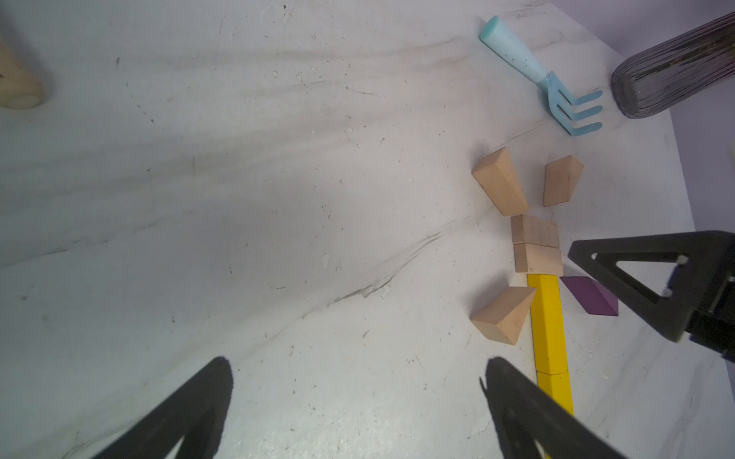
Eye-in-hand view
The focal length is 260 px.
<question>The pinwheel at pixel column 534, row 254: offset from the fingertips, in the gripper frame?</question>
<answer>Move the gripper 19 centimeters to the right, 6 centimeters down and 17 centimeters forward.</answer>
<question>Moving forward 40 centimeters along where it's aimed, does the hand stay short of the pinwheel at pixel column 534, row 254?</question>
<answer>no</answer>
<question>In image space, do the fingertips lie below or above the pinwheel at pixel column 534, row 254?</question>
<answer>The fingertips appear below the pinwheel at pixel column 534, row 254 in the picture.</answer>
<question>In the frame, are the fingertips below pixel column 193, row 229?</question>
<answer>Yes.</answer>
